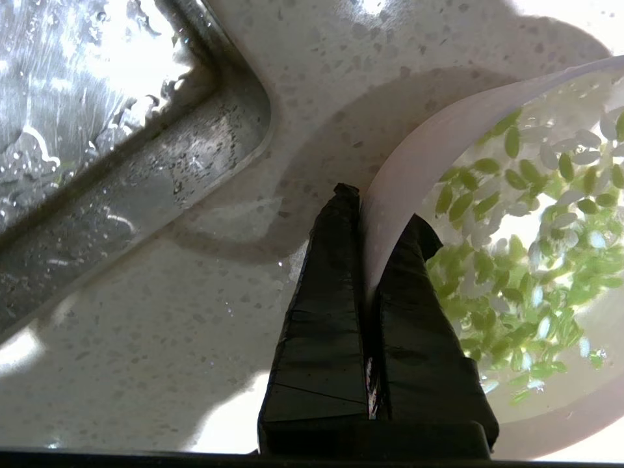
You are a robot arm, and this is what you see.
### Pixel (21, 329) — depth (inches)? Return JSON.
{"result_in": 5.5}

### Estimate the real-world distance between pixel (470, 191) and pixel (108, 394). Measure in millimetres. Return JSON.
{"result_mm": 148}

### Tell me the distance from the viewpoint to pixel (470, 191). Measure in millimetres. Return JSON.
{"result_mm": 136}

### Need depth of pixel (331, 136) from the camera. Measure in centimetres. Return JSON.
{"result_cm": 14.2}

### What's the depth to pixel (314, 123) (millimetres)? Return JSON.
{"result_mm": 138}

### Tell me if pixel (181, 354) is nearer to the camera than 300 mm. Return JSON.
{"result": true}

